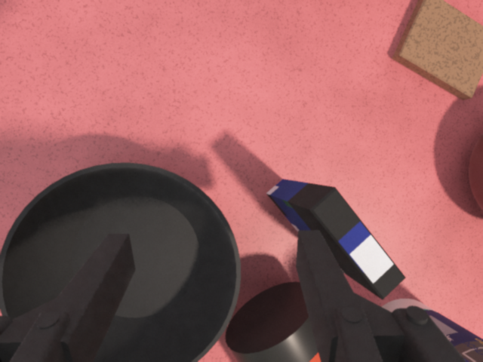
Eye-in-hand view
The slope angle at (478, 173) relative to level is 73°.
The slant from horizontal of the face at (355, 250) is 0°.
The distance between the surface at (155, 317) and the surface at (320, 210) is 10.9 centimeters.
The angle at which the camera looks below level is 80°.
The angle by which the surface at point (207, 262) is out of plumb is 40°.
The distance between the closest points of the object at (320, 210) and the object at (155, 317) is 2.8 centimeters.
